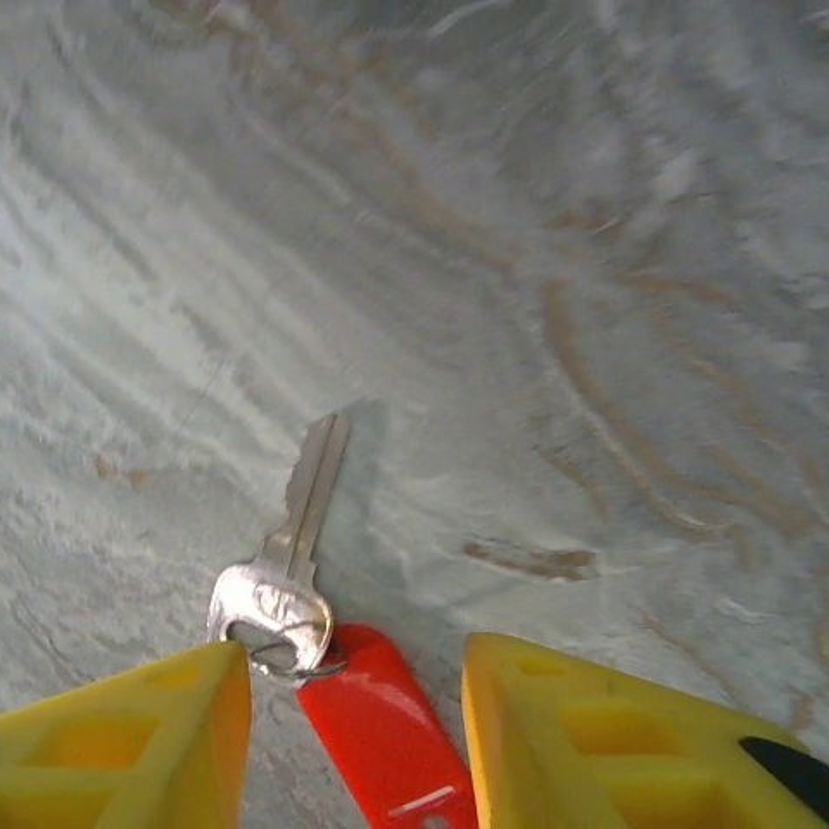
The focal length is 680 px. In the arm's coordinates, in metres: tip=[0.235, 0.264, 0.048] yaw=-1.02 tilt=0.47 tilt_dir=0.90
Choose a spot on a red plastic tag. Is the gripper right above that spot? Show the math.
Red plastic tag: pixel (382, 726)
Where the gripper would land: (387, 600)
Offset right in the picture ≈ -0.001 m
Offset up in the picture ≈ -0.023 m
Picture right, in the arm's axes = (cos(yaw), sin(yaw)) = (cos(-1.02), sin(-1.02)) = (0.523, -0.852)
Picture up, in the arm's axes = (-sin(yaw), cos(yaw)) = (0.852, 0.523)
Move = offset right · picture right + offset up · picture up = -0.001 · (0.523, -0.852) + (-0.023) · (0.852, 0.523) = (-0.020, -0.011) m
Goal = tip + move = (0.235, 0.264) + (-0.020, -0.011) = (0.215, 0.253) m
Length of the move = √((-0.020)² + (-0.011)²) = 0.023 m
Lined up (within 0.02 m)? 0.023 ≥ 0.02, so no
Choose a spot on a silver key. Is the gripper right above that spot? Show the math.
Silver key: pixel (291, 562)
Where the gripper would land: (387, 600)
Offset right in the picture ≈ -0.019 m
Offset up in the picture ≈ 0.008 m
Picture right, in the arm's axes = (cos(yaw), sin(yaw)) = (cos(-1.02), sin(-1.02)) = (0.523, -0.852)
Picture up, in the arm's axes = (-sin(yaw), cos(yaw)) = (0.852, 0.523)
Move = offset right · picture right + offset up · picture up = -0.019 · (0.523, -0.852) + 0.008 · (0.852, 0.523) = (-0.003, 0.020) m
Goal = tip + move = (0.235, 0.264) + (-0.003, 0.020) = (0.232, 0.284) m
Length of the move = √((-0.003)² + 0.020²) = 0.02022 m
Lined up (within 0.02 m)? 0.02022 ≥ 0.02, so no
